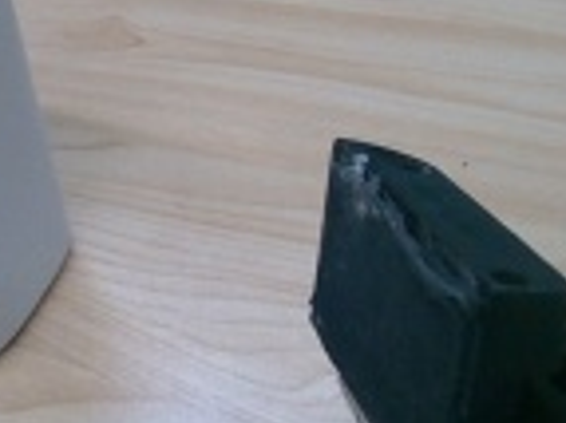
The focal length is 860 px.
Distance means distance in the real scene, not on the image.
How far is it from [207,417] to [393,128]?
0.432ft

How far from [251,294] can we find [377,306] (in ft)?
0.59

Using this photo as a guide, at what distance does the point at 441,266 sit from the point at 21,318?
0.20 meters

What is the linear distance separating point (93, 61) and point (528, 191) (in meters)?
0.18

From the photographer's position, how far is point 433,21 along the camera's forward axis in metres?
0.36

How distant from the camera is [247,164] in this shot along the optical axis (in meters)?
0.31

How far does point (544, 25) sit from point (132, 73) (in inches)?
6.29

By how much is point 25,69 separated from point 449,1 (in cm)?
20.6

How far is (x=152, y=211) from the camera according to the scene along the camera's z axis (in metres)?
0.30

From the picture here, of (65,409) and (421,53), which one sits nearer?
(65,409)

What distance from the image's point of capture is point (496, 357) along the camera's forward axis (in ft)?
0.26

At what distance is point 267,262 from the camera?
0.28 meters

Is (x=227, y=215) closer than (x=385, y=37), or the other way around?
(x=227, y=215)

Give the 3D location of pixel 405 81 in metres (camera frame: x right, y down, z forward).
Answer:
(0.044, -0.049, 0.341)

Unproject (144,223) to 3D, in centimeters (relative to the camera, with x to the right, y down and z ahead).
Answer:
(-4.8, 0.4, 29.3)

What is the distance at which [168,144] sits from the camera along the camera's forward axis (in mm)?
320

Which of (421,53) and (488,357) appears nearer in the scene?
(488,357)

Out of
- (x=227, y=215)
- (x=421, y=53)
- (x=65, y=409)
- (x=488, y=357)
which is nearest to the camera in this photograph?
(x=488, y=357)

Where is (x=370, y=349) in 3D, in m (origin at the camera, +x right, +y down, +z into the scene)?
(0.009, 0.015, 0.097)

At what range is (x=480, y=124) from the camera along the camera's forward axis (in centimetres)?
32.2

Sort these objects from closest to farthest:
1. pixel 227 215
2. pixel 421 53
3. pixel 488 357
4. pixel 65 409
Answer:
pixel 488 357 < pixel 65 409 < pixel 227 215 < pixel 421 53

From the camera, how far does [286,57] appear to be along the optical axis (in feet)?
1.16

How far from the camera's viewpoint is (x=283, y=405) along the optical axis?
0.25 m
